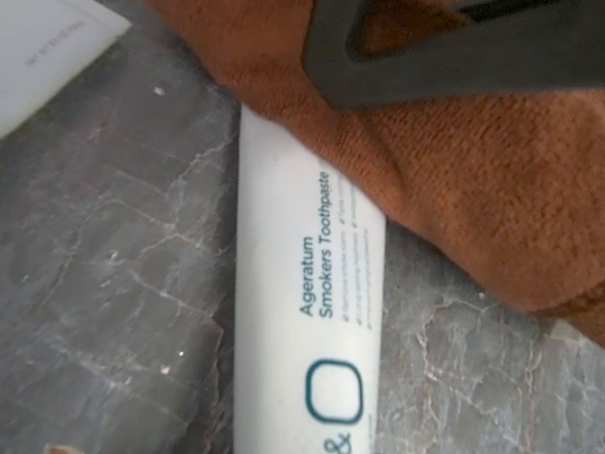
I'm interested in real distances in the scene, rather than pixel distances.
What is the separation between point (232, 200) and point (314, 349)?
1.83 inches

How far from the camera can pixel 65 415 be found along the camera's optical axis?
90 mm

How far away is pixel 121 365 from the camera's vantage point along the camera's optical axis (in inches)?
3.81

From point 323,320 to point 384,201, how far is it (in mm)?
36

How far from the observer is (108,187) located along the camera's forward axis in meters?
0.110

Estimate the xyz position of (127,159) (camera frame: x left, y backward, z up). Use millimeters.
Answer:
(45, -114, 16)

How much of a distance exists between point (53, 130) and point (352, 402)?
9.3cm

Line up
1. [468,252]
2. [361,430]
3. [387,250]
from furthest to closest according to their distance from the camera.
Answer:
[387,250]
[468,252]
[361,430]

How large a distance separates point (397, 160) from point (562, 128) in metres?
0.035

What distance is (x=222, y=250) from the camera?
0.375 ft

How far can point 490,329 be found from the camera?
0.134m

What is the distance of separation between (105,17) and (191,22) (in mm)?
31

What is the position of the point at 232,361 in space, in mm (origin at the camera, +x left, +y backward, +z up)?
(17, -105, -30)

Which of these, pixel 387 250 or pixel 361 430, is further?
pixel 387 250

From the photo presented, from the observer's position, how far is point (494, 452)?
0.392 ft

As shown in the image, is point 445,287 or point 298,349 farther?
point 445,287

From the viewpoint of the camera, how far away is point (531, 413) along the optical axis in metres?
0.128

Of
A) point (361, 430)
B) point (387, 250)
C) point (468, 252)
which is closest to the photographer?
point (361, 430)

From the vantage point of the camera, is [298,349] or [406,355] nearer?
[298,349]

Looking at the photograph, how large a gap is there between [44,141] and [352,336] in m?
0.086

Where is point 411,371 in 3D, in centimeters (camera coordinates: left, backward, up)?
(-2.9, -12.0, -3.7)

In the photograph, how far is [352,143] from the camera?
11.4cm

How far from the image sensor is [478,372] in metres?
0.127
